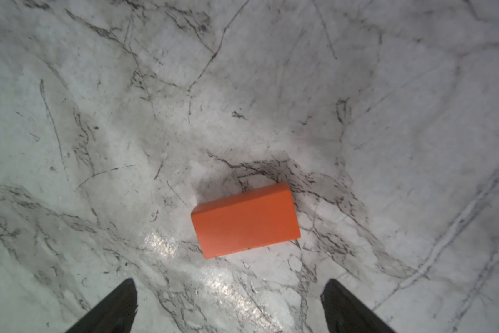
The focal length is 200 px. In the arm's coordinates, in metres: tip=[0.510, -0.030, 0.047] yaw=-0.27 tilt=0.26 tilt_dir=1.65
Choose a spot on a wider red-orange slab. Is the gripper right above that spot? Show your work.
Wider red-orange slab: pixel (248, 220)
Going straight down, the gripper lands at: (231, 255)
Gap right in the picture ≈ 0.010 m
Gap up in the picture ≈ 0.023 m
Picture right, in the arm's axes = (cos(yaw), sin(yaw)) = (cos(-0.27), sin(-0.27)) = (0.964, -0.267)
Picture up, in the arm's axes = (-sin(yaw), cos(yaw)) = (0.267, 0.964)
Move = gap right * picture right + gap up * picture up = 0.010 * (0.964, -0.267) + 0.023 * (0.267, 0.964) = (0.016, 0.020) m
Target = tip + move = (0.510, -0.030) + (0.016, 0.020) = (0.526, -0.010) m
Length of the move = sqrt(0.016^2 + 0.020^2) = 0.026 m
Lined up (within 0.02 m)? 0.026 >= 0.02, so no
